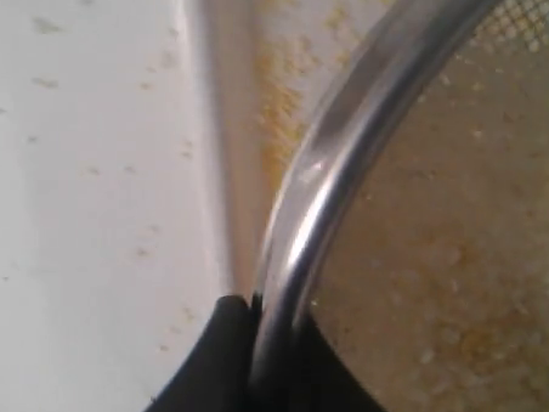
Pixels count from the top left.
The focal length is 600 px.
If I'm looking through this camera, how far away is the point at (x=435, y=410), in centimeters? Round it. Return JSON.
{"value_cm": 15}
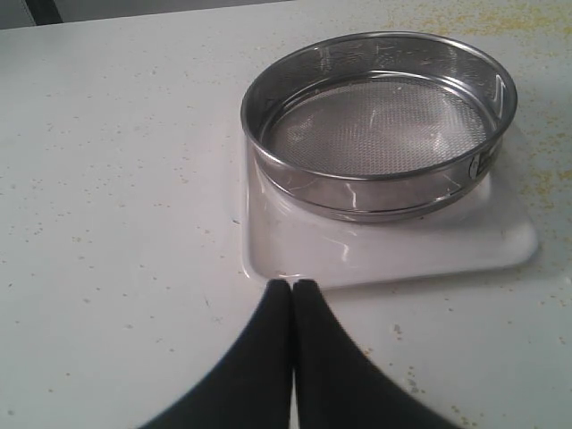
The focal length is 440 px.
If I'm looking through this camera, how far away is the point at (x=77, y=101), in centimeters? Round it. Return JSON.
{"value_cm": 49}
